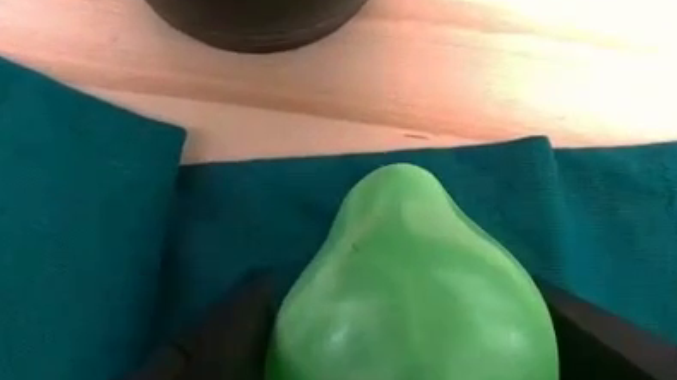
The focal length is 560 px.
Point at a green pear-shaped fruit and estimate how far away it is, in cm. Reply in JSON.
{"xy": [413, 372], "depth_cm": 7.5}
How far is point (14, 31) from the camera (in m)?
0.13
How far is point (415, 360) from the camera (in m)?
0.07
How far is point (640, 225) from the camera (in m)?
0.12
